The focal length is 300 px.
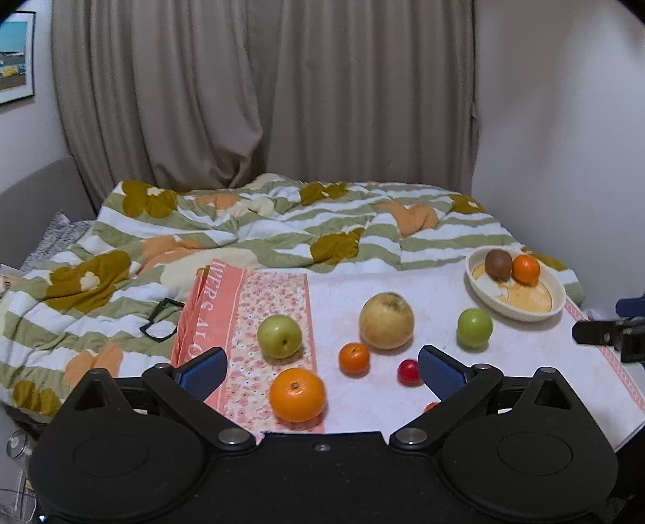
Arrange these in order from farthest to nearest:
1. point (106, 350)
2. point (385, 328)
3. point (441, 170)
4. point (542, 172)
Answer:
point (441, 170), point (542, 172), point (106, 350), point (385, 328)

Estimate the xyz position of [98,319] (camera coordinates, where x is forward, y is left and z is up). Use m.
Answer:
(0.661, 0.620, -0.105)

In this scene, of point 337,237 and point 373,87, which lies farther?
point 373,87

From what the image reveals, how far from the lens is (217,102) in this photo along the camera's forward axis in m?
1.095

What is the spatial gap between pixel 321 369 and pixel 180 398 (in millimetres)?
284

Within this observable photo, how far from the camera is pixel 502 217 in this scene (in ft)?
3.976

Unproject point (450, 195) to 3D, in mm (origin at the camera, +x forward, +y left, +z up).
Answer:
(1241, -577, 388)

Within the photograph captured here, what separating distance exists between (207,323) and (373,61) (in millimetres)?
1360

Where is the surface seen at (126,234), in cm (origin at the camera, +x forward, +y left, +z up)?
(91.1, 70.7, 16.8)

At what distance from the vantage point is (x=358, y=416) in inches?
11.68

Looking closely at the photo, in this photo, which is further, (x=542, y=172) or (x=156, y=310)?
(x=542, y=172)

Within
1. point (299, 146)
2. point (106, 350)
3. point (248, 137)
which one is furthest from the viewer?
point (299, 146)

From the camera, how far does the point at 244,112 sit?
45.33 inches

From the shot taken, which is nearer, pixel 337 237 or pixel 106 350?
pixel 106 350

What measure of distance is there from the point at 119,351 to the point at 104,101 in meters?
1.263

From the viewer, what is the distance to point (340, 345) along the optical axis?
14.93 inches

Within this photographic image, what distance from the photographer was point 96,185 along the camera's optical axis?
1.200 metres

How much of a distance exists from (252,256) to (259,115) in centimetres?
76.3

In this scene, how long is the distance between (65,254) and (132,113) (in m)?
0.784

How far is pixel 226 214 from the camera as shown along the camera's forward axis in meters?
1.044

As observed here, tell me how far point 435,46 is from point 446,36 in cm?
9.1

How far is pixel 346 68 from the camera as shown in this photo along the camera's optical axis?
3.837 feet

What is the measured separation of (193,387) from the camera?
0.108 m
